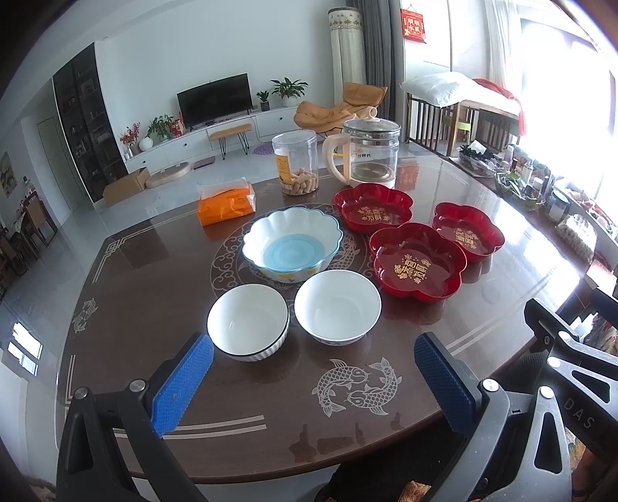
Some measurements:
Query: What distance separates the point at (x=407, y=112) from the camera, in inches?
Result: 78.5 in or so.
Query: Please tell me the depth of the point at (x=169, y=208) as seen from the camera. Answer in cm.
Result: 175.2 cm or so.
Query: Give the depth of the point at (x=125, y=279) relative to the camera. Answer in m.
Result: I'd say 0.453 m.
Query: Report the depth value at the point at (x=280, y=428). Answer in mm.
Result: Maybe 245 mm.
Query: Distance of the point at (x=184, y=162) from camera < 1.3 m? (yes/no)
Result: no
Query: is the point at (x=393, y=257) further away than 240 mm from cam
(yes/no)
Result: yes
